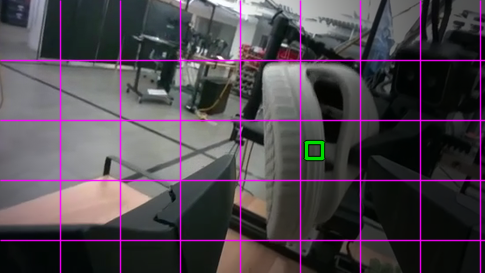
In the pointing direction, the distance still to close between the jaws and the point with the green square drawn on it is 27mm.
